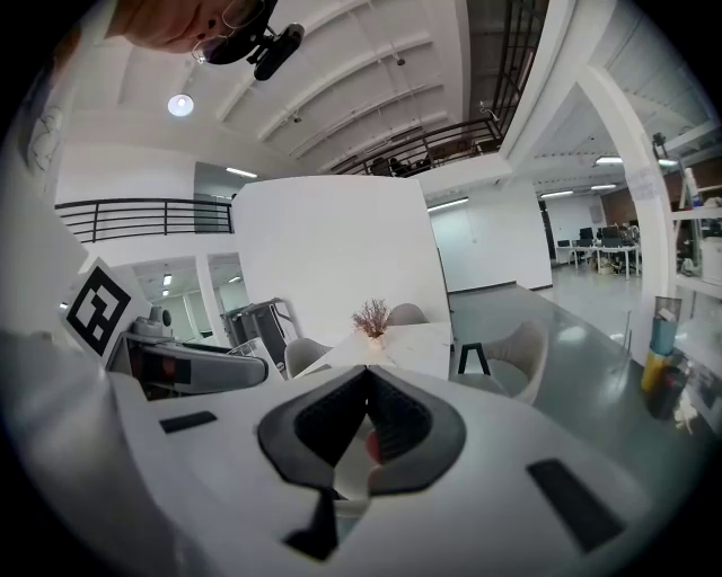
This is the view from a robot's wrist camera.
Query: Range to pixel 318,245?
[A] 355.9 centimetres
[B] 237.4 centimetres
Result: B
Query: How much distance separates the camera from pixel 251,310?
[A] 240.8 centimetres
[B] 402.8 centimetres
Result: A
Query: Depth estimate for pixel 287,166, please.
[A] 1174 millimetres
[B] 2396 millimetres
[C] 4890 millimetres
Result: C
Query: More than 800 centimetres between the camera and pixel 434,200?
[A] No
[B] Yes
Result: A
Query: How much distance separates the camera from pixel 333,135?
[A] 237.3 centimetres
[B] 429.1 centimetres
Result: B
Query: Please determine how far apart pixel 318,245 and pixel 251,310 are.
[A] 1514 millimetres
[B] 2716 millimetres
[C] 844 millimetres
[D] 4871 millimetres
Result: A
